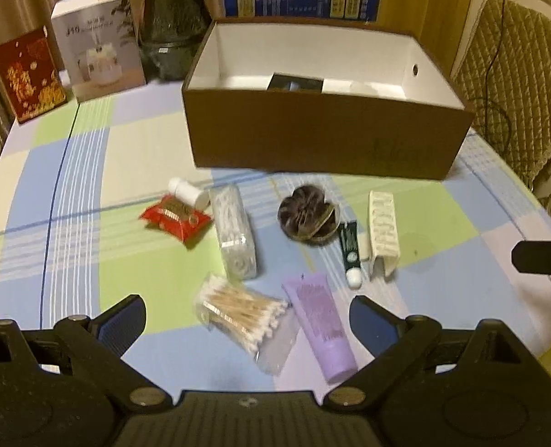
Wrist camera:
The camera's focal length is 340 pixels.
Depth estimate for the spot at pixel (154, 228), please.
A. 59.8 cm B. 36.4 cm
B
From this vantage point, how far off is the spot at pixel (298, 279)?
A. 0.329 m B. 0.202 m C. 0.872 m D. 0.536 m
A
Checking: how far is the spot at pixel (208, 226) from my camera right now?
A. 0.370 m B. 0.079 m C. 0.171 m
A
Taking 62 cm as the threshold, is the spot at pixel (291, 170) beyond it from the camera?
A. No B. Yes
A
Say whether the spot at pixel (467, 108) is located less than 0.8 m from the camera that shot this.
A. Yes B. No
A
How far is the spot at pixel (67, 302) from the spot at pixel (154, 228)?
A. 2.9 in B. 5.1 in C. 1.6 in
B
